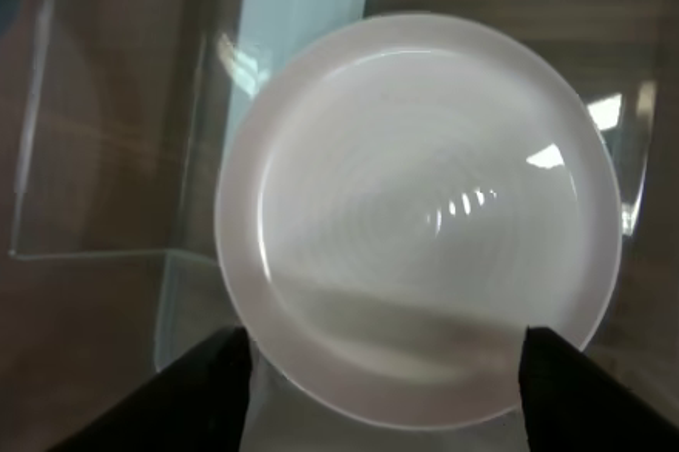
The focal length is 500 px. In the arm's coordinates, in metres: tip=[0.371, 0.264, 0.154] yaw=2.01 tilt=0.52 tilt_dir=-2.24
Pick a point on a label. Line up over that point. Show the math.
Label: at (297, 5)
Going straight down, the gripper lands at: (453, 255)
Gap right in the image ≈ -0.088 m
Gap up in the image ≈ 0.132 m
Image right, in the arm's axes = (cos(yaw), sin(yaw)) = (cos(2.01), sin(2.01)) = (-0.425, 0.905)
Image up, in the arm's axes = (-sin(yaw), cos(yaw)) = (-0.905, -0.425)
Move = gap right * image right + gap up * image up = -0.088 * (-0.425, 0.905) + 0.132 * (-0.905, -0.425) = (-0.082, -0.136) m
Target = tip + move = (0.371, 0.264) + (-0.082, -0.136) = (0.289, 0.128) m
Distance to move = sqrt((-0.082)^2 + (-0.136)^2) = 0.159 m
Lined up before the move (within 0.02 m)? 0.159 >= 0.02, so no
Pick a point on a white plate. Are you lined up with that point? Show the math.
White plate: at (420, 212)
Going straight down, the gripper lands at: (453, 255)
Gap right in the image ≈ -0.016 m
Gap up in the image ≈ 0.020 m
Image right, in the arm's axes = (cos(yaw), sin(yaw)) = (cos(2.01), sin(2.01)) = (-0.425, 0.905)
Image up, in the arm's axes = (-sin(yaw), cos(yaw)) = (-0.905, -0.425)
Move = gap right * image right + gap up * image up = -0.016 * (-0.425, 0.905) + 0.020 * (-0.905, -0.425) = (-0.011, -0.023) m
Target = tip + move = (0.371, 0.264) + (-0.011, -0.023) = (0.360, 0.241) m
Distance to move = sqrt((-0.011)^2 + (-0.023)^2) = 0.025 m
Lined up (within 0.02 m)? 0.025 >= 0.02, so no
